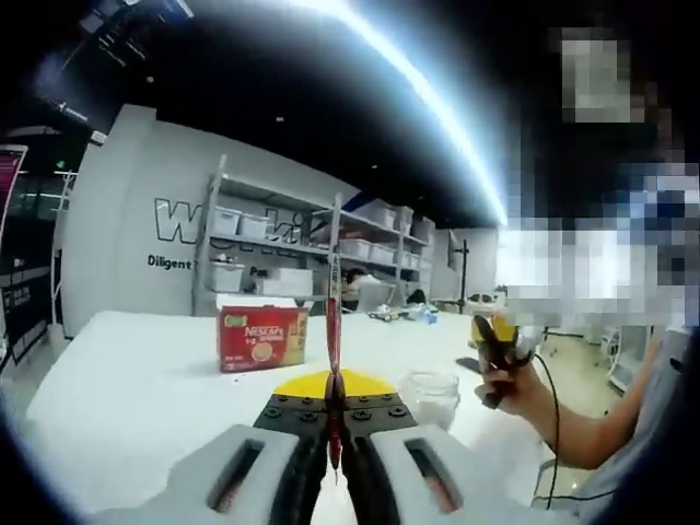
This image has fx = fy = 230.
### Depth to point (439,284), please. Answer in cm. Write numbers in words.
five hundred eight centimetres

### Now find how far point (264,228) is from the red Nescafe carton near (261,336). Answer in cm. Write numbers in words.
one hundred ninety-two centimetres

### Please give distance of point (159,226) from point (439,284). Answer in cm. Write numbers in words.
five hundred thirty-eight centimetres

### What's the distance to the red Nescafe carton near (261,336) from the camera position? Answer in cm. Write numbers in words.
fifty-two centimetres

